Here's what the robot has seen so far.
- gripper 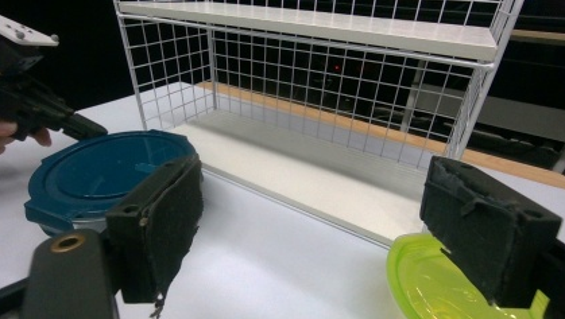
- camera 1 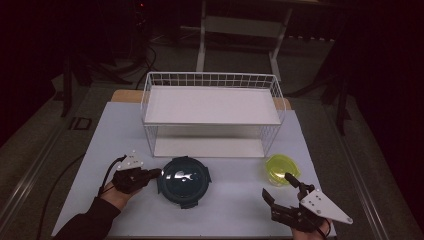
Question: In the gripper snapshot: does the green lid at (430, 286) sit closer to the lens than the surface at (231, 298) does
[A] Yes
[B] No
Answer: A

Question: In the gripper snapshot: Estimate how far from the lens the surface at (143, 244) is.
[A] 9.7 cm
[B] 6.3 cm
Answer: B

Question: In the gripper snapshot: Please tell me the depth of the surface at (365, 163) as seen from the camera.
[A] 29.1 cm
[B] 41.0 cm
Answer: B

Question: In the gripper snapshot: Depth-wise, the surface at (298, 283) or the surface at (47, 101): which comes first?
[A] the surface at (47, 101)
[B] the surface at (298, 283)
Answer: B

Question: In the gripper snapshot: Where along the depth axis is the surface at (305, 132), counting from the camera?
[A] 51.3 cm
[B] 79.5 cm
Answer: A

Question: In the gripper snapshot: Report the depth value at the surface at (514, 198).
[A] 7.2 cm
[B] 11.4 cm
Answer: A

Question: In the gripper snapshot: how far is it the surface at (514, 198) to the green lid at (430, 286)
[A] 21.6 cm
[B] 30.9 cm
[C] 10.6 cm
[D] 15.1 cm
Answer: D

